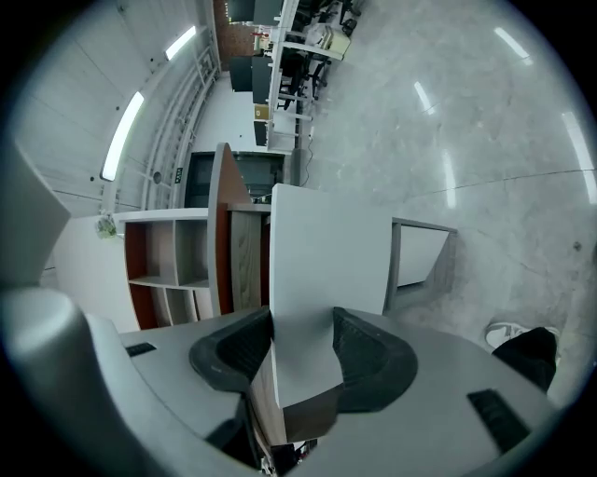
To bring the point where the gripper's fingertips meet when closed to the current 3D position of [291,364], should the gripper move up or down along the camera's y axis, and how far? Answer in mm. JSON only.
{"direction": "down", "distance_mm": 62}

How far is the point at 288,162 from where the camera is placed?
3.199 m

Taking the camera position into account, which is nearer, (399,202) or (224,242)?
(224,242)

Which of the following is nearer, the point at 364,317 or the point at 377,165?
the point at 364,317

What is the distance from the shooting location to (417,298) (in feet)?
1.109

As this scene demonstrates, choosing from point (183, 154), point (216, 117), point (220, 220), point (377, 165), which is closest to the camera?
point (220, 220)

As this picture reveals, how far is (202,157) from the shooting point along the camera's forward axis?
2754 millimetres

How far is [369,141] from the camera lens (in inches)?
32.07

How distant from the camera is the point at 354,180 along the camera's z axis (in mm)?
1031

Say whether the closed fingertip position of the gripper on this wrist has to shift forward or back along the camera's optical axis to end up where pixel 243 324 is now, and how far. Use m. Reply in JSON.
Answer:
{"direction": "back", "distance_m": 0.033}

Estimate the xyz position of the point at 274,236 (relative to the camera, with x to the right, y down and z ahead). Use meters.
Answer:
(-0.019, -0.001, 0.098)

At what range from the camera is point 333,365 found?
106 millimetres

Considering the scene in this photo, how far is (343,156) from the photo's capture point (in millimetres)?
1173

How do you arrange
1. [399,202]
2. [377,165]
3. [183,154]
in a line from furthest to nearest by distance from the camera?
[183,154]
[377,165]
[399,202]

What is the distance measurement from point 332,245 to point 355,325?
57 mm

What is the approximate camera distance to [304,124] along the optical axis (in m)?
2.475

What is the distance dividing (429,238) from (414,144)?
20.06 inches

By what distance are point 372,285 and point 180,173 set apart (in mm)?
3331

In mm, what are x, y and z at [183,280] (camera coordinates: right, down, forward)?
(-450, 167, 433)

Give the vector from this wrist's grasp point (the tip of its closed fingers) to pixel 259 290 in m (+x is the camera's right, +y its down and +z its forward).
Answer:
(-0.065, 0.039, 0.125)

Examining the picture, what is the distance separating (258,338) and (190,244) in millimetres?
606

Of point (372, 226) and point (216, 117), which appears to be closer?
point (372, 226)

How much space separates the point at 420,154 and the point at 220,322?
0.858 meters

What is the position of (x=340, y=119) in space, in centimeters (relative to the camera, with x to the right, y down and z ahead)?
(40.4, -122.3, 117.9)

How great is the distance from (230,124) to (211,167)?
1.223 meters

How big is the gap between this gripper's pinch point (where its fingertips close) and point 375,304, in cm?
7.4

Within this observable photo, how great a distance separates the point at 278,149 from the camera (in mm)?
3015
